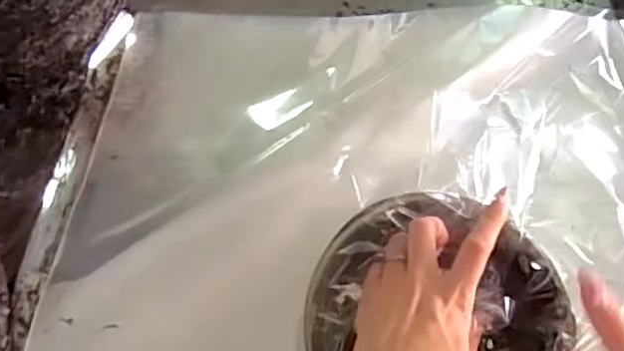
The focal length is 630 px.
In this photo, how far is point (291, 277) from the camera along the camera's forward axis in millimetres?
506

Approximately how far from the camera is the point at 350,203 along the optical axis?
526 millimetres

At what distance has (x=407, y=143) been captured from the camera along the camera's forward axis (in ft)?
1.828

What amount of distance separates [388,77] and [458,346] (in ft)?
0.863

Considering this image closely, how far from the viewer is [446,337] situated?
402 mm

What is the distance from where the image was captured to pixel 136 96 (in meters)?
0.611

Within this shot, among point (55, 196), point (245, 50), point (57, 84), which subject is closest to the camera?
point (55, 196)

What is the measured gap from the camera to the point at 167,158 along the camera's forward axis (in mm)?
600

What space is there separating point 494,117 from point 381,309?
18.5 cm

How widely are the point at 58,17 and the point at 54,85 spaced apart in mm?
82

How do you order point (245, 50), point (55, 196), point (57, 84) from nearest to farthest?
point (55, 196) < point (57, 84) < point (245, 50)

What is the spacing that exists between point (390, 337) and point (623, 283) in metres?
0.180

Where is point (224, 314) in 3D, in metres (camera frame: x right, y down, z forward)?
(-0.062, 0.101, 0.496)

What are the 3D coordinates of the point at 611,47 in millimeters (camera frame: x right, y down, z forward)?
(310, -131, 612)

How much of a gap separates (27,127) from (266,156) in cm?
20.8

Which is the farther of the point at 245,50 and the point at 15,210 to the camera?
the point at 245,50

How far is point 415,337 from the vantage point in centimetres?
40.2

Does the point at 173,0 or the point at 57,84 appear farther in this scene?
the point at 173,0

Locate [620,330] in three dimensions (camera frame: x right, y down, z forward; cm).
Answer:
(17.7, 8.8, 35.8)

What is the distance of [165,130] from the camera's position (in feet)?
2.005

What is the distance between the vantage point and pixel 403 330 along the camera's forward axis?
16.04 inches

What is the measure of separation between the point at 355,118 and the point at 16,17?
0.278 m

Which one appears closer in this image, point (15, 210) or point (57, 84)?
point (15, 210)
